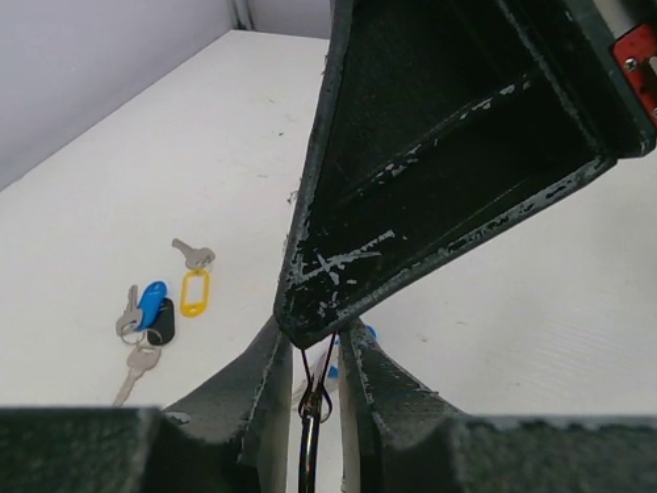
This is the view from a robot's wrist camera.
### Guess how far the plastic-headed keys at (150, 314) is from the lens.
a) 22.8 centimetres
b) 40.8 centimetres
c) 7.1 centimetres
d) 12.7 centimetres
b

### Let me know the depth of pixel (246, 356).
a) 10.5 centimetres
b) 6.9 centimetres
a

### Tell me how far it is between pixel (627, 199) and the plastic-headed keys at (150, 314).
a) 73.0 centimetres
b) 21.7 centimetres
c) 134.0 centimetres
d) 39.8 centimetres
d

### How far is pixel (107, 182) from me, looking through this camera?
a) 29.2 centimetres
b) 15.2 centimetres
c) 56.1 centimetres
c

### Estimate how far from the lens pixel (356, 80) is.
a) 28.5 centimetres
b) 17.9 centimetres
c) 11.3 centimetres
c

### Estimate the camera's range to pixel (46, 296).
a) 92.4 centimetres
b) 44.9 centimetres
b

